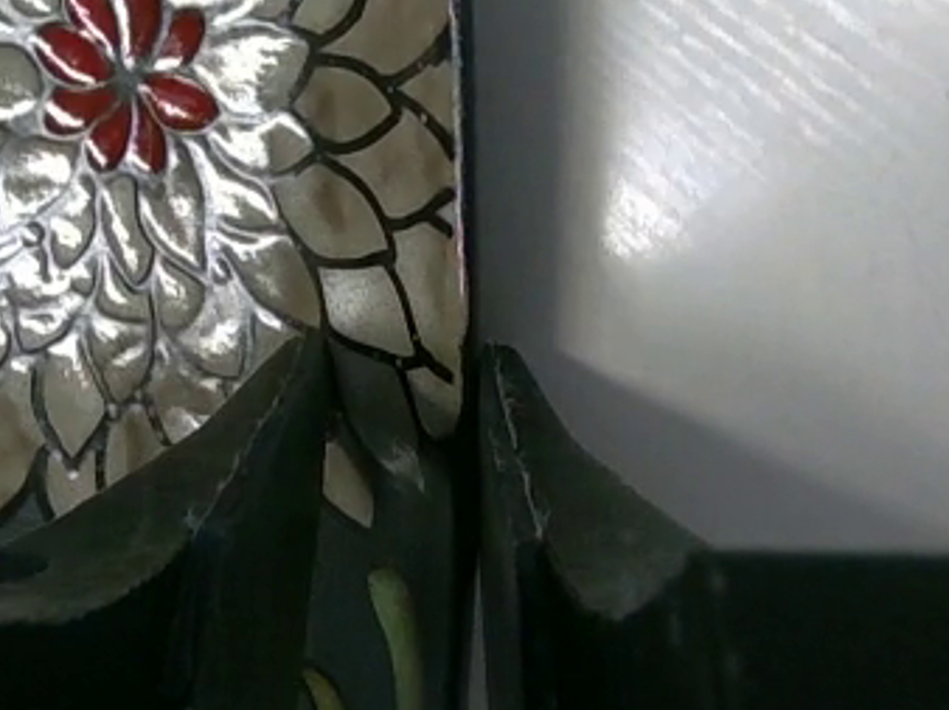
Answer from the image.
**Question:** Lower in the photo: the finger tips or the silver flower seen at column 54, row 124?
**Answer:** the finger tips

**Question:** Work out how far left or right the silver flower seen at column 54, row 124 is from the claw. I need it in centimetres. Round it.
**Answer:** 5 to the left

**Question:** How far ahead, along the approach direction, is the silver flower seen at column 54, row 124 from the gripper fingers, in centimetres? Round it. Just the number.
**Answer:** 3

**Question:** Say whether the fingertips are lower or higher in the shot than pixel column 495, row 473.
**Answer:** higher

